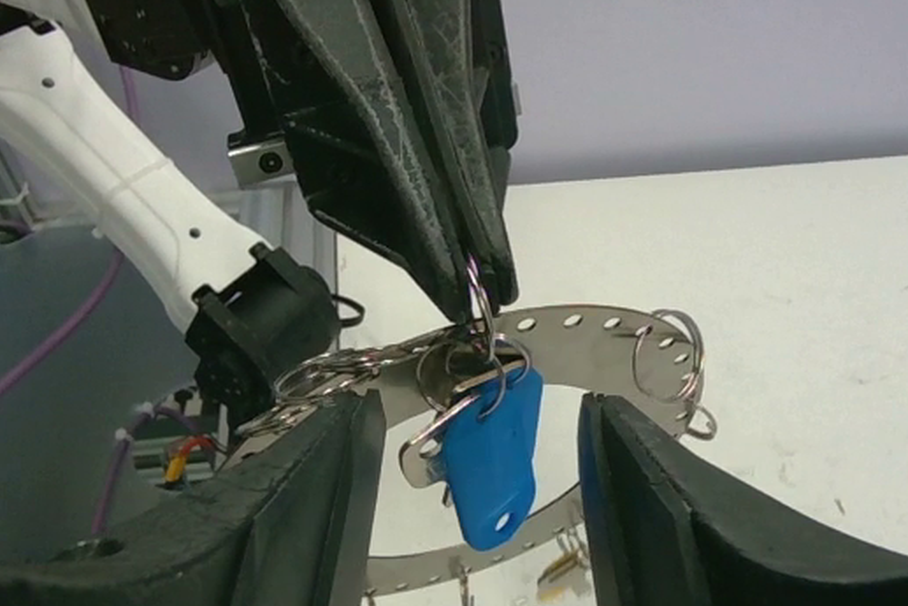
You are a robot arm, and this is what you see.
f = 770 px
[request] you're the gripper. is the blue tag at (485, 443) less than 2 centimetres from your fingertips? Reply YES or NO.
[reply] YES.
